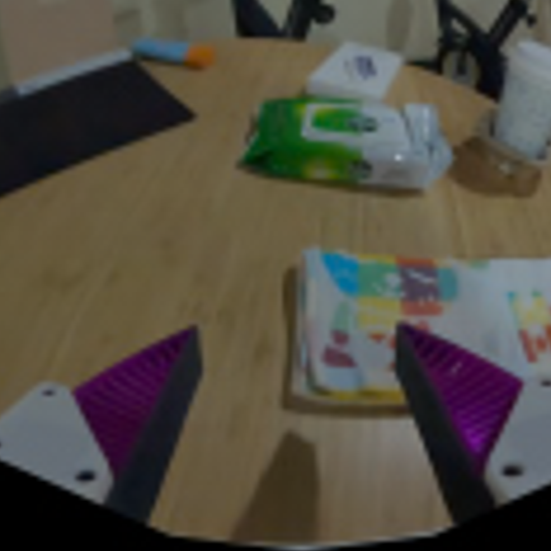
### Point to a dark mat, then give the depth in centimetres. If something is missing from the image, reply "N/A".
<58, 129>, 43.2 cm

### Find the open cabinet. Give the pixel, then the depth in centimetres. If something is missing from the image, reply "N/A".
N/A

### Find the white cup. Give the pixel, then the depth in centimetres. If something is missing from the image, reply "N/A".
<534, 96>, 34.9 cm

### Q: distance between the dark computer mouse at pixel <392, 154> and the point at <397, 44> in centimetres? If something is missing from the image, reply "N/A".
N/A

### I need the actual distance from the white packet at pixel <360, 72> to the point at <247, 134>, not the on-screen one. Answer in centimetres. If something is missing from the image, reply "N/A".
21.3

